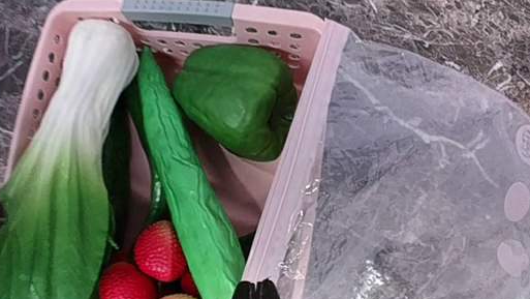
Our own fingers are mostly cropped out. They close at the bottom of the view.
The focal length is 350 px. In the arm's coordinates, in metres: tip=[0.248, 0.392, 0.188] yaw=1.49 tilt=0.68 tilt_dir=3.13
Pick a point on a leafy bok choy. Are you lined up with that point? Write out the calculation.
Leafy bok choy: pixel (31, 272)
Spot straight below the gripper: (269, 234)
Offset right in the image ≈ -0.127 m
Offset up in the image ≈ -0.019 m
Image right, in the arm's axes = (cos(yaw), sin(yaw)) = (cos(1.49), sin(1.49)) = (0.081, 0.997)
Image up, in the arm's axes = (-sin(yaw), cos(yaw)) = (-0.997, 0.081)
Move = offset right × image right + offset up × image up = -0.127 × (0.081, 0.997) + (-0.019) × (-0.997, 0.081) = (0.009, -0.128) m
New position = tip + move = (0.248, 0.392) + (0.009, -0.128) = (0.257, 0.264) m
Distance to move = √(0.009² + (-0.128)²) = 0.128 m
Lined up (within 0.02 m)? 0.128 ≥ 0.02, so no
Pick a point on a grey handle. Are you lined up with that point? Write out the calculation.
Grey handle: pixel (215, 13)
Spot straight below the gripper: (269, 234)
Offset right in the image ≈ -0.032 m
Offset up in the image ≈ 0.142 m
Image right, in the arm's axes = (cos(yaw), sin(yaw)) = (cos(1.49), sin(1.49)) = (0.081, 0.997)
Image up, in the arm's axes = (-sin(yaw), cos(yaw)) = (-0.997, 0.081)
Move = offset right × image right + offset up × image up = -0.032 × (0.081, 0.997) + 0.142 × (-0.997, 0.081) = (-0.144, -0.020) m
New position = tip + move = (0.248, 0.392) + (-0.144, -0.020) = (0.104, 0.372) m
Distance to move = √((-0.144)² + (-0.020)²) = 0.145 m
Lined up (within 0.02 m)? 0.145 ≥ 0.02, so no
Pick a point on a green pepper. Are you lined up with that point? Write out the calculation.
Green pepper: pixel (236, 89)
Spot straight below the gripper: (269, 234)
Offset right in the image ≈ -0.019 m
Offset up in the image ≈ 0.096 m
Image right, in the arm's axes = (cos(yaw), sin(yaw)) = (cos(1.49), sin(1.49)) = (0.081, 0.997)
Image up, in the arm's axes = (-sin(yaw), cos(yaw)) = (-0.997, 0.081)
Move = offset right × image right + offset up × image up = -0.019 × (0.081, 0.997) + 0.096 × (-0.997, 0.081) = (-0.097, -0.011) m
New position = tip + move = (0.248, 0.392) + (-0.097, -0.011) = (0.151, 0.381) m
Distance to move = √((-0.097)² + (-0.011)²) = 0.098 m
Lined up (within 0.02 m)? 0.098 ≥ 0.02, so no
